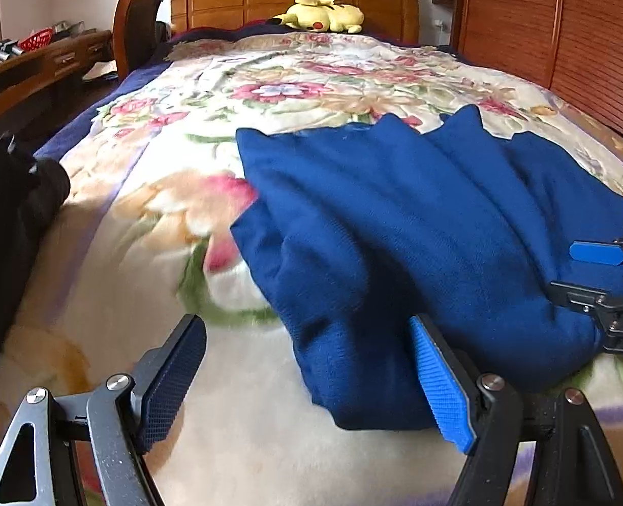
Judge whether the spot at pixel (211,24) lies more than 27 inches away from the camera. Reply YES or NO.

YES.

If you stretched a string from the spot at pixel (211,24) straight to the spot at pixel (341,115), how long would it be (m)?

About 1.415 meters.

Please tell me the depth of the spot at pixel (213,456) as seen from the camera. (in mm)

About 117 millimeters.

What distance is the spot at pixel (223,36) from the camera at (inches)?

About 46.7 inches.

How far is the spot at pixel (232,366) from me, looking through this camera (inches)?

About 6.3 inches.

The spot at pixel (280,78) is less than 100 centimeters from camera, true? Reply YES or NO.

YES.

